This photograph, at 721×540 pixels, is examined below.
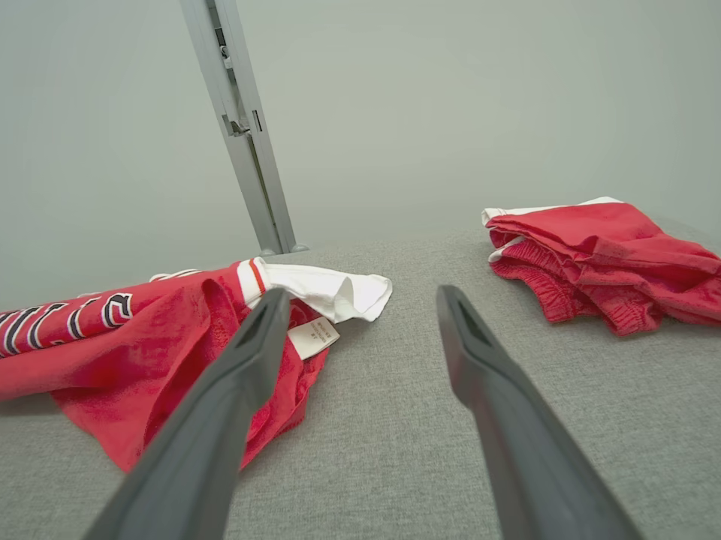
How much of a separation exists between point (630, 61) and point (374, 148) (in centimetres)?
43.9

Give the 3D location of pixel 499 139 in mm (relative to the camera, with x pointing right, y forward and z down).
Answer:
(246, 661, -230)

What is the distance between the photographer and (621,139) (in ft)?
2.181

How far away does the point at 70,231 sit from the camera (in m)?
0.726

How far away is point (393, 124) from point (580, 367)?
521mm

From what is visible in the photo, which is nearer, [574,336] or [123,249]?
[574,336]

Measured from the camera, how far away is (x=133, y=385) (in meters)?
0.240

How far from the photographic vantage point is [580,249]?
237 millimetres

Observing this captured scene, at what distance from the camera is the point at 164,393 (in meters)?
0.213

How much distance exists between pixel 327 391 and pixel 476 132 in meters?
0.568

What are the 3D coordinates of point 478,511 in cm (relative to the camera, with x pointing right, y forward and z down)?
(5.5, 17.4, 11.4)

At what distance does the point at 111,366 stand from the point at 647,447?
311 mm

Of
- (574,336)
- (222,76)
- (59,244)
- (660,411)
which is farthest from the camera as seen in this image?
(59,244)

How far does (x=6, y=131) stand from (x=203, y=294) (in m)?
0.730

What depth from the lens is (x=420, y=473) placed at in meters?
0.192

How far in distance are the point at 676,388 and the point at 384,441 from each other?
6.72 inches

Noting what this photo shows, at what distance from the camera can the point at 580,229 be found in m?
0.267

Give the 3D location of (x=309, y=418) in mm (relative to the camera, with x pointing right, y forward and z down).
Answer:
(-31, 226, 91)

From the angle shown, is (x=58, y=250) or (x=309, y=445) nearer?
(x=309, y=445)

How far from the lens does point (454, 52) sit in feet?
1.941

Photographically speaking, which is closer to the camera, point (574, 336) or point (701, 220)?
point (574, 336)

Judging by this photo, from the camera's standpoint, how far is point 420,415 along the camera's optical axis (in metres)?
0.220

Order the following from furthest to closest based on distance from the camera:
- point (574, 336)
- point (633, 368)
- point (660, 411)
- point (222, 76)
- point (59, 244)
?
point (59, 244) → point (222, 76) → point (574, 336) → point (633, 368) → point (660, 411)
